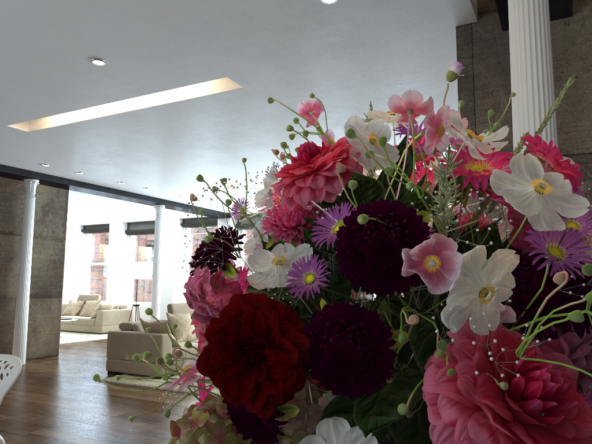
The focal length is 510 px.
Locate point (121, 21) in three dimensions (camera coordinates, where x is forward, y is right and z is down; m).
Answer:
(3.43, -1.17, -1.35)

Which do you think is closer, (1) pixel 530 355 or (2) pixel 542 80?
(1) pixel 530 355

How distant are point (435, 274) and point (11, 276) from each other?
909cm

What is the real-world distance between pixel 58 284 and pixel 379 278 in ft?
31.2

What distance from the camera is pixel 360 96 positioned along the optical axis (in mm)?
4771

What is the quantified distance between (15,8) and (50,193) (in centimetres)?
611

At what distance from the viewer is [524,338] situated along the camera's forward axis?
350 millimetres

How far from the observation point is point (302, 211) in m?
0.55

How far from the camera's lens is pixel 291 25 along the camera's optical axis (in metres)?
3.47

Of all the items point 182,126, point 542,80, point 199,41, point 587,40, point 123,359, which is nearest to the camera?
point 542,80

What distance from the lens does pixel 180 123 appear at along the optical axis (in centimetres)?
562

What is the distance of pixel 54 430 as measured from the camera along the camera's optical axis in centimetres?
439

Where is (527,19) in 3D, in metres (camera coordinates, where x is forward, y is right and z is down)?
(2.07, 0.93, -0.82)

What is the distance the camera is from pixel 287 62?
4.05 m

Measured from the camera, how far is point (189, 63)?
161 inches

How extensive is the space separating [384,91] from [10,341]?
276 inches

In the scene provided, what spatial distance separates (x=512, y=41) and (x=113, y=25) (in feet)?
8.58

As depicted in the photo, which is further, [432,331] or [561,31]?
[561,31]

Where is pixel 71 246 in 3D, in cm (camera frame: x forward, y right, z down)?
(1543, -676, 74)

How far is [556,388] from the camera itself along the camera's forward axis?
0.34 m

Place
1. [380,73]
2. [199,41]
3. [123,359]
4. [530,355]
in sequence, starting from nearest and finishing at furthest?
[530,355]
[199,41]
[380,73]
[123,359]

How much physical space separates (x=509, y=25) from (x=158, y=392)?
210 inches

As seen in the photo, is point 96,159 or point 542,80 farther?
point 96,159
